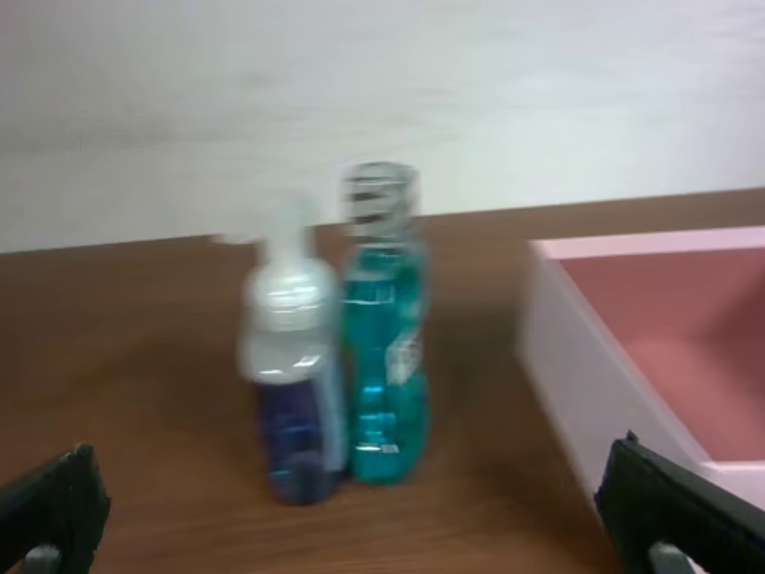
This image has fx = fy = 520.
Operator: Tell me how wide the teal bottle near <384, 273> is. Use cm.
Robot: 4.0
Operator: So how far away from us is the teal bottle near <384, 273> in this picture in cm?
Robot: 24.7
